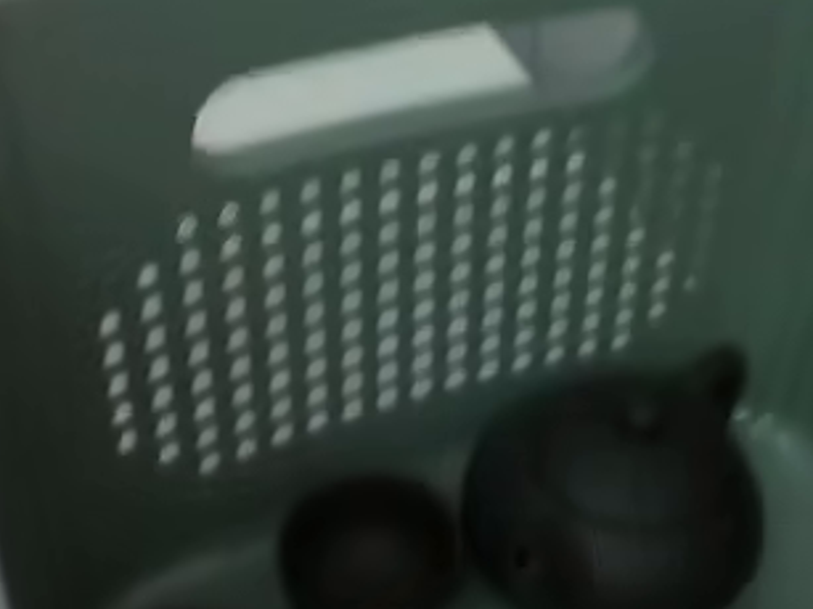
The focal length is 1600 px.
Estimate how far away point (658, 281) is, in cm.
44.9
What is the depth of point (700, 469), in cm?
41.0
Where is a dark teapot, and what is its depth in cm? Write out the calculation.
Position in the image: (615, 504)
Opposite edges: (469, 549), (754, 478)
Size in pixels = √((754 − 469)² + (549 − 478)²) = 294 px
Physical size ≈ 7.7 cm
Depth = focal length × physical size / size in pixels = 1600 × 7.7 / 294 = 41.9 cm
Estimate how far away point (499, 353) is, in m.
0.44
